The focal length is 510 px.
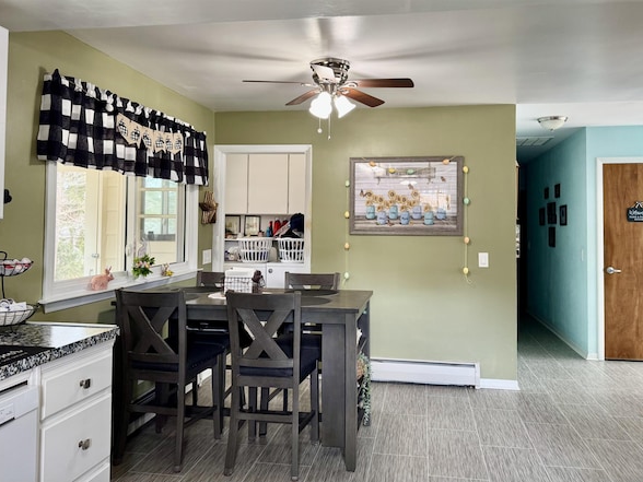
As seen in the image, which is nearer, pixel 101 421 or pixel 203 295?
pixel 101 421

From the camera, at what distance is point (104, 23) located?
2.25 meters

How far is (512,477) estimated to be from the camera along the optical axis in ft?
8.97

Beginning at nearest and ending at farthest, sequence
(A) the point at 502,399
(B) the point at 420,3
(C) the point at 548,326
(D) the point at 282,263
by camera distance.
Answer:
(B) the point at 420,3 < (A) the point at 502,399 < (D) the point at 282,263 < (C) the point at 548,326

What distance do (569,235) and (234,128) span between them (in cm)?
406

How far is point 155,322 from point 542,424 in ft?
8.77

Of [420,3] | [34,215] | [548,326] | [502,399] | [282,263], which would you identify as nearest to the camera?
[420,3]

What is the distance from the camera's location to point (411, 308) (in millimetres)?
4492

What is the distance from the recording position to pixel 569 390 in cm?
427

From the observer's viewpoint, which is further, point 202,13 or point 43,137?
point 43,137

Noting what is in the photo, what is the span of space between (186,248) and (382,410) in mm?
2095

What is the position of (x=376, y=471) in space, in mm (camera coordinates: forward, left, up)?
(2798, -305, -1276)

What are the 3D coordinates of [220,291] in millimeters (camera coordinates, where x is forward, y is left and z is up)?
(3423, 685, -341)

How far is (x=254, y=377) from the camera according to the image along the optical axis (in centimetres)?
276

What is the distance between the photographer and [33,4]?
2052 mm

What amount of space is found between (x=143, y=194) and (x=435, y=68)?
7.37 feet

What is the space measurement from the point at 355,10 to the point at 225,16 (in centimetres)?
56

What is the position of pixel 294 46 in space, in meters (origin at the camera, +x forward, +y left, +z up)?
(3.01, 0.16, 1.16)

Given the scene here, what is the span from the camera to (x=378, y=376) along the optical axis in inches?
175

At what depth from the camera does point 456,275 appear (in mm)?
4431

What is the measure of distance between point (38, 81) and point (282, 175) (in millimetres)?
3433

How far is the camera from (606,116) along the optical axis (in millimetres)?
4871

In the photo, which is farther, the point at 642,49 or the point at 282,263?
the point at 282,263
